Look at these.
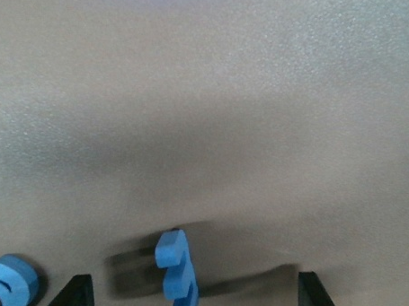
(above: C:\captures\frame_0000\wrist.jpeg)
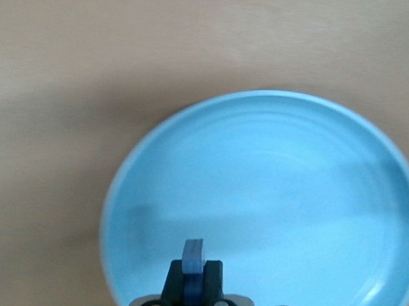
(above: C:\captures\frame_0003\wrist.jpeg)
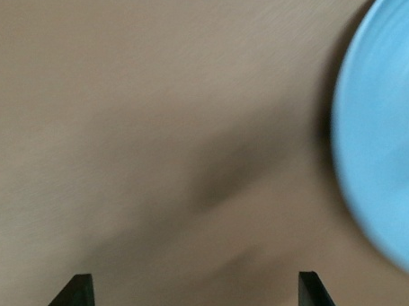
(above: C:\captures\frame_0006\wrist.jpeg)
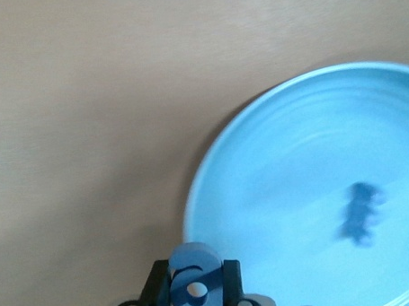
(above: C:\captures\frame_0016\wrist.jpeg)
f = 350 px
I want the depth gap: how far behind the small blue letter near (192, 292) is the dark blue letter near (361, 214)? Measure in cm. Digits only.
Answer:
6.5
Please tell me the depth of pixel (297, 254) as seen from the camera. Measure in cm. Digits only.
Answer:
22.7
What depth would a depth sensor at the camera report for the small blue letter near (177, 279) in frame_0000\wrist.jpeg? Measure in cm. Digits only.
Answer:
13.3
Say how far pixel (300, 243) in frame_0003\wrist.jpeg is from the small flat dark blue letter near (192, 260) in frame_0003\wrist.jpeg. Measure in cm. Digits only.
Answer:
11.3
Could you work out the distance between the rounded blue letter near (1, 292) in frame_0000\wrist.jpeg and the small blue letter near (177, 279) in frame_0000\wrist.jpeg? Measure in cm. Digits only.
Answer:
8.1
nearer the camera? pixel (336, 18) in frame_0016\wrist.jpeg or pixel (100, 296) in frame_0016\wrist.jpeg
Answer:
pixel (336, 18) in frame_0016\wrist.jpeg
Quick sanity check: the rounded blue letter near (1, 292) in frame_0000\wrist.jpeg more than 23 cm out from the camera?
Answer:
no
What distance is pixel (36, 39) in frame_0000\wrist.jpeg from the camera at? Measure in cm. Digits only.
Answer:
14.1
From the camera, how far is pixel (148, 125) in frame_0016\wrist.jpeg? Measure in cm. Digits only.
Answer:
21.2
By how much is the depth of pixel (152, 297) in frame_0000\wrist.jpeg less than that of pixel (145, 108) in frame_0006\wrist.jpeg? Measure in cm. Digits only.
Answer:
4.5
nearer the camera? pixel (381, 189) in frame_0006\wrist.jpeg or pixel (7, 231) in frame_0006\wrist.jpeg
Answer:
pixel (381, 189) in frame_0006\wrist.jpeg
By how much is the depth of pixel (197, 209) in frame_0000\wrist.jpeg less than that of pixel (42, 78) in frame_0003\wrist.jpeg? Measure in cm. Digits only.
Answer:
6.9
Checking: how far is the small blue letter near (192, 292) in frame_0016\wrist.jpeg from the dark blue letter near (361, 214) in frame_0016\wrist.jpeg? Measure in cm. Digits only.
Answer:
12.4
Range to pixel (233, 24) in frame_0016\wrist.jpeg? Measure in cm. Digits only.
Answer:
19.9
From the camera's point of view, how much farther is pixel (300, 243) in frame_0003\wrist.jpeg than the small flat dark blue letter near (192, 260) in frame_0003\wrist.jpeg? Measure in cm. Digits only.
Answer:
8.9
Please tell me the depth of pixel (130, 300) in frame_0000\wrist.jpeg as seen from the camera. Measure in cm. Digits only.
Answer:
16.0
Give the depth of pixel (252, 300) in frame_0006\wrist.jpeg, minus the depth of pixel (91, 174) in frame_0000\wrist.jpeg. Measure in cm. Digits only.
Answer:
7.1
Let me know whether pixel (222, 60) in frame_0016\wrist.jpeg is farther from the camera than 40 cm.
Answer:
no
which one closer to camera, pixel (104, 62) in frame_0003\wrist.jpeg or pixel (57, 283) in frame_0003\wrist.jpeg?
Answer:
pixel (104, 62) in frame_0003\wrist.jpeg
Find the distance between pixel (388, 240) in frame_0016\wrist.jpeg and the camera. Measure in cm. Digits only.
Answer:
22.4
